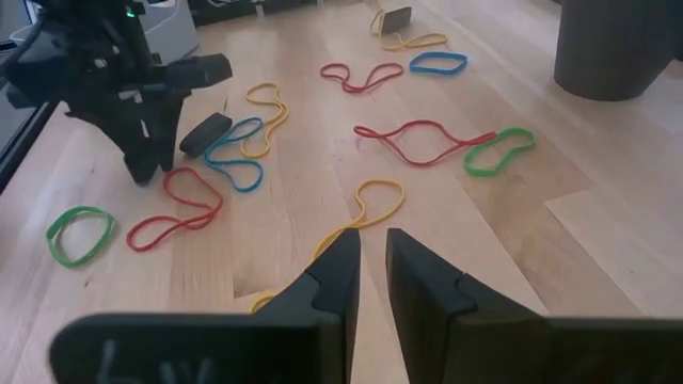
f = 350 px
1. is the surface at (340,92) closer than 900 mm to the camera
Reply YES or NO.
YES
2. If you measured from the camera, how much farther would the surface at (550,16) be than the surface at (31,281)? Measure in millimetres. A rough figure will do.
206
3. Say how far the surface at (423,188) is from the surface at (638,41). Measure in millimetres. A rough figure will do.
213
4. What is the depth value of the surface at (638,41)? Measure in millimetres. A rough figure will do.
280
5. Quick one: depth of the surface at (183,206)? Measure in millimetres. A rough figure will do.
300
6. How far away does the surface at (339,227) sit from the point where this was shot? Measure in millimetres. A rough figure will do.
264
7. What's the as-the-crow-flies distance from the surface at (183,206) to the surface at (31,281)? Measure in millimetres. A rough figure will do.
120
